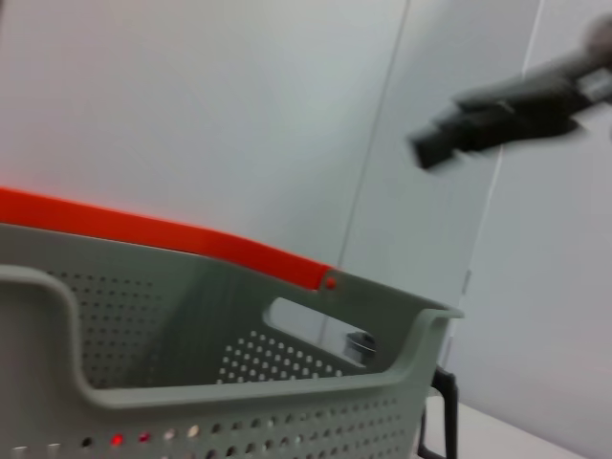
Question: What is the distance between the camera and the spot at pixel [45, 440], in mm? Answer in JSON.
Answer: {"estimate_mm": 171}

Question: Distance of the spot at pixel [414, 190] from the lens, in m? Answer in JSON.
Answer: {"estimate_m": 0.768}

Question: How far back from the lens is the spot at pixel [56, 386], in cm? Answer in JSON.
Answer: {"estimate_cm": 16.7}

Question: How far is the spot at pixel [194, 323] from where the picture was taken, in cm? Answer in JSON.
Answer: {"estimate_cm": 50.4}

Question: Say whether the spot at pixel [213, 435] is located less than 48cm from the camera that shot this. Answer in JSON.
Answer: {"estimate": true}

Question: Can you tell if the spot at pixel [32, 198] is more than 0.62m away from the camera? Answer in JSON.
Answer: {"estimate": false}

